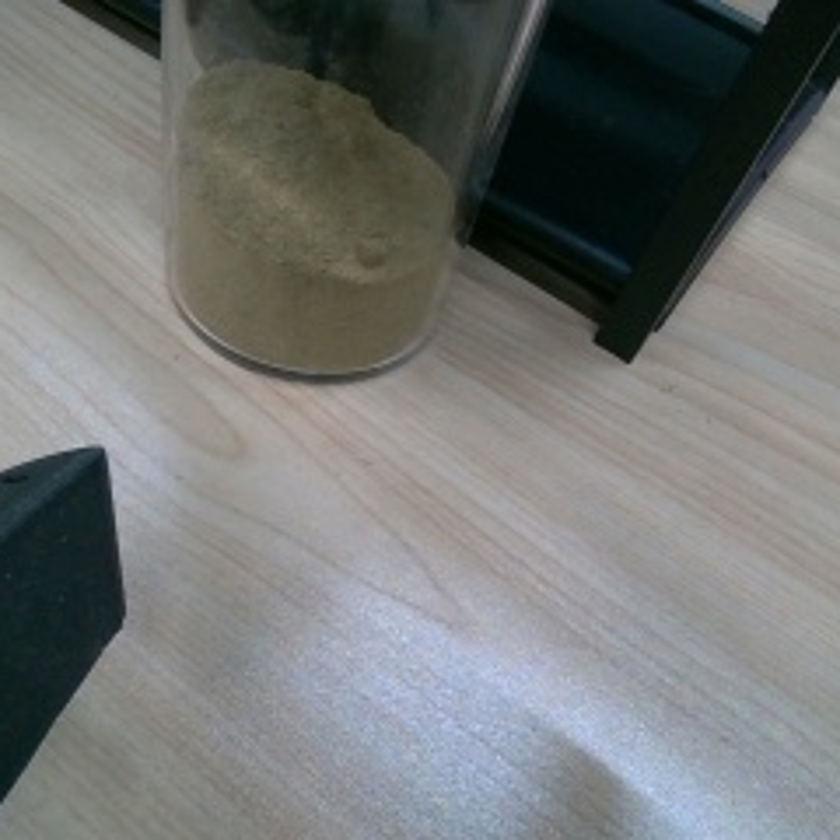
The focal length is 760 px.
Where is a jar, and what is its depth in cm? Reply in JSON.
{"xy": [337, 96], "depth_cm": 7.9}
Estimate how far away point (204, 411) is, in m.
0.102
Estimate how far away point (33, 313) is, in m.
0.107
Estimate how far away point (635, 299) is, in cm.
11.7
